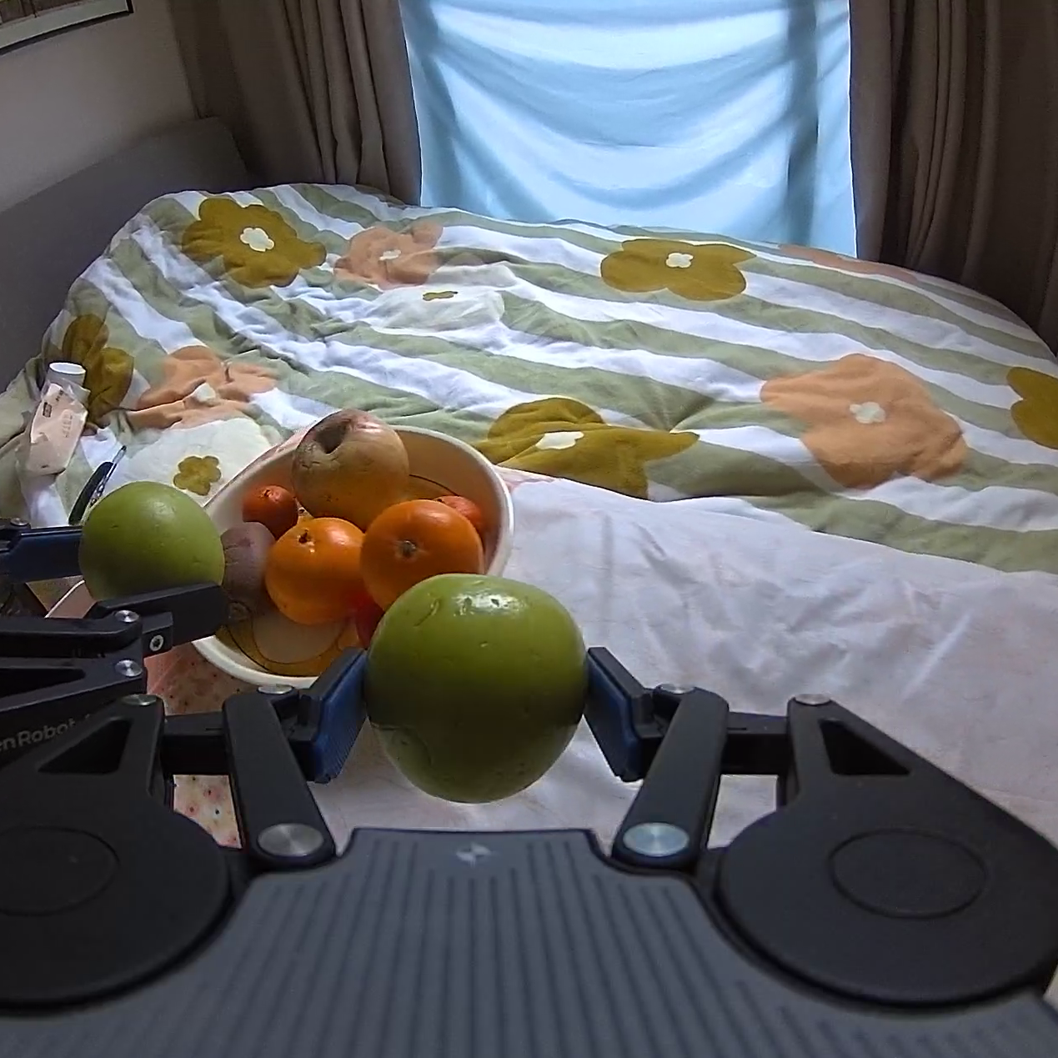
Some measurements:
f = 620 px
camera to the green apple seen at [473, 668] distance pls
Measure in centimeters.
I'd estimate 11.7 cm.
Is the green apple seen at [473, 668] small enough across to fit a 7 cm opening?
Yes.
